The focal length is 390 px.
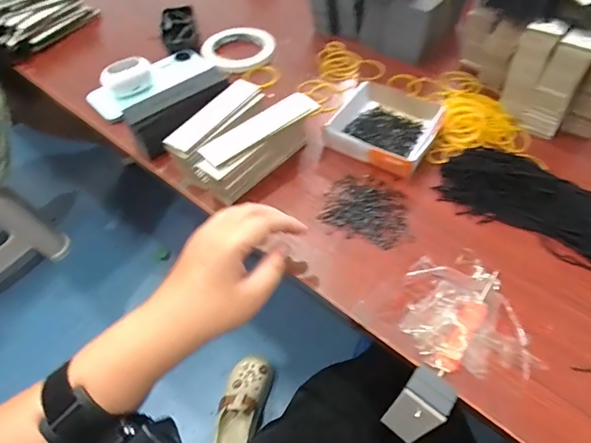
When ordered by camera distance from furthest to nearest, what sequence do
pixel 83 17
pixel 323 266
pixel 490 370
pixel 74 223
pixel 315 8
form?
pixel 74 223, pixel 83 17, pixel 315 8, pixel 323 266, pixel 490 370

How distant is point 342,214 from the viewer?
1.318 ft

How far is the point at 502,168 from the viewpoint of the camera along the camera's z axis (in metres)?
0.39

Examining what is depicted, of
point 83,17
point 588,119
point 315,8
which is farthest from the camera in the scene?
point 83,17

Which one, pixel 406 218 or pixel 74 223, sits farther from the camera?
pixel 74 223

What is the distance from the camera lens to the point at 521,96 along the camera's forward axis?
1.487ft

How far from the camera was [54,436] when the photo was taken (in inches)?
10.40

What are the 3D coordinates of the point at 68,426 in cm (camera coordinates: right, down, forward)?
(-15.3, 13.8, 26.7)

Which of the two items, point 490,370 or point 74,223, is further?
point 74,223

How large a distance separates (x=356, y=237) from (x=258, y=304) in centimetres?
12.8

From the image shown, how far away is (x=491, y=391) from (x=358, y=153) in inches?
10.05

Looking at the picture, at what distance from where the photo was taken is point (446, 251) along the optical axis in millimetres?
368

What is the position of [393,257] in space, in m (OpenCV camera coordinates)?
(0.092, 0.034, 0.366)

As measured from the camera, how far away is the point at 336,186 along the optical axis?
42.4 centimetres

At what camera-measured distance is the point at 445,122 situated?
46.5 centimetres

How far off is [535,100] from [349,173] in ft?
0.75

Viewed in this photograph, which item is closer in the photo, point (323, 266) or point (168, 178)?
point (323, 266)

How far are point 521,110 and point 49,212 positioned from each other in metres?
1.45

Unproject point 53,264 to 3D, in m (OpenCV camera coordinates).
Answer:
(-0.793, 0.140, 1.302)

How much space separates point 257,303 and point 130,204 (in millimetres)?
1156

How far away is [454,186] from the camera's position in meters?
0.41

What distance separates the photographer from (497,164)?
1.283 feet

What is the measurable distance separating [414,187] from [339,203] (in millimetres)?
84
